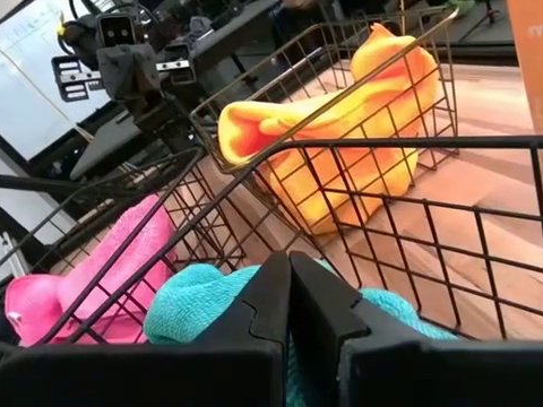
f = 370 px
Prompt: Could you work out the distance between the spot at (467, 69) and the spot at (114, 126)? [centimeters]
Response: roughly 127.1 cm

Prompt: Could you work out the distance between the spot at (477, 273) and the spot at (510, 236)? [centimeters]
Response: roughly 3.5 cm

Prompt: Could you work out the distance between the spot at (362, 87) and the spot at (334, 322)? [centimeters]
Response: roughly 29.3 cm

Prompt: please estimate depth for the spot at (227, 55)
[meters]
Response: I'd estimate 1.086 m.

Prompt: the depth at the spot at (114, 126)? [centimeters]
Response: Around 139.6 cm.

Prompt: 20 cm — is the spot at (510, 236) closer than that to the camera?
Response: no

